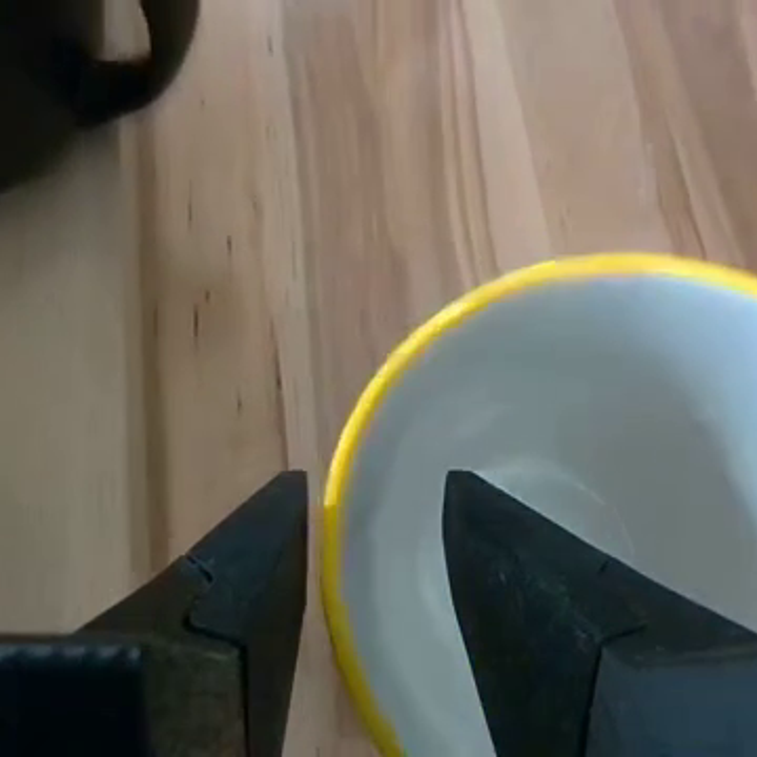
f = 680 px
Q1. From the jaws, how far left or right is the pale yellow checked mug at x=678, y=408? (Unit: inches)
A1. 1.9 inches to the right

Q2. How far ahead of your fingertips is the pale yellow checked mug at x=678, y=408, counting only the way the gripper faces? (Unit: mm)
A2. approximately 6 millimeters

